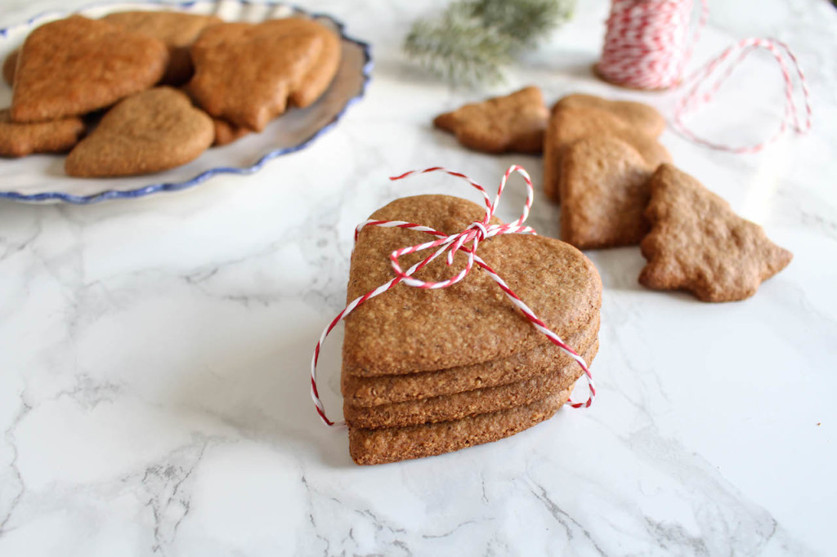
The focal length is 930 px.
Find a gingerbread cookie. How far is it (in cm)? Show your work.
Pixel: (461, 304)
Edges: (348, 316), (599, 278)
Size in pixels = √((599 - 348)² + (316 - 278)²) = 254 px
Physical size ≈ 6.5 cm
Depth = focal length × physical size / size in pixels = 930 × 6.5 / 254 = 23.8 cm
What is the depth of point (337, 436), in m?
0.250
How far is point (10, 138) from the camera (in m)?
0.324
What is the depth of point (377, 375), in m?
0.229
